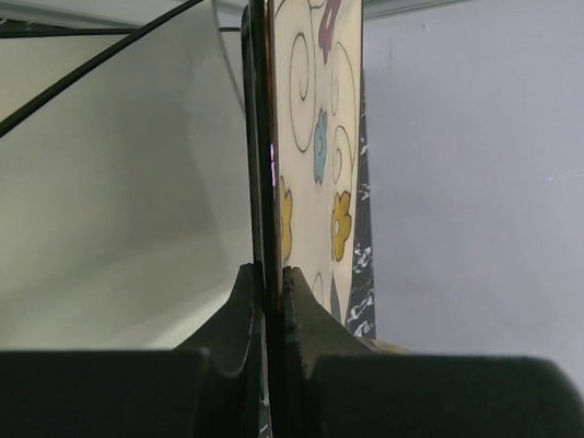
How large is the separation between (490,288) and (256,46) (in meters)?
0.599

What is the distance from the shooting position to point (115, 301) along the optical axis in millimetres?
233

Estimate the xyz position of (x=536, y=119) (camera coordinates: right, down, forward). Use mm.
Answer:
(301, -122, 528)

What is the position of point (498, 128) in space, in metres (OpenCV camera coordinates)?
(0.265, -0.116, 0.550)

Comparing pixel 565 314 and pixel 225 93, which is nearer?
pixel 225 93

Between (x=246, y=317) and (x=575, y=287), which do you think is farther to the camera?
(x=575, y=287)

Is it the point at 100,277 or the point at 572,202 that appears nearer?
the point at 100,277

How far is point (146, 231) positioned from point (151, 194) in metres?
0.023

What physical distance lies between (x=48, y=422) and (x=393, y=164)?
24.76 inches

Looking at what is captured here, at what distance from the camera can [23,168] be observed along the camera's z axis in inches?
7.42

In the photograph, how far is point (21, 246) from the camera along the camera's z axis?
0.617 ft

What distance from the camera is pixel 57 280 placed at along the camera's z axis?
0.203 m

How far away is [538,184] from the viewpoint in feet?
1.784

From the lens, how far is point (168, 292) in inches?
10.43

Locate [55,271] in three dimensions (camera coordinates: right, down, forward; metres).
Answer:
(-0.114, 0.025, 0.202)

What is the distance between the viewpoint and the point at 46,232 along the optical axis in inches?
7.84

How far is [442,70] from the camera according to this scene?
56.6 centimetres

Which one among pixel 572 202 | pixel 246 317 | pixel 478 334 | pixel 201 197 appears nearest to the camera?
pixel 246 317

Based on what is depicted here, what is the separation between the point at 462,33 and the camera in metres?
0.543

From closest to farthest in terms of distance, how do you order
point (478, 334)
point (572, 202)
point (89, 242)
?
point (89, 242) → point (572, 202) → point (478, 334)

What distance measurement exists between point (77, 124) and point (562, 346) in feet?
2.100

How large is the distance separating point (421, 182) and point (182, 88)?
1.451 ft

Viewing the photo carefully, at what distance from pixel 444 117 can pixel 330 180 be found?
428 millimetres
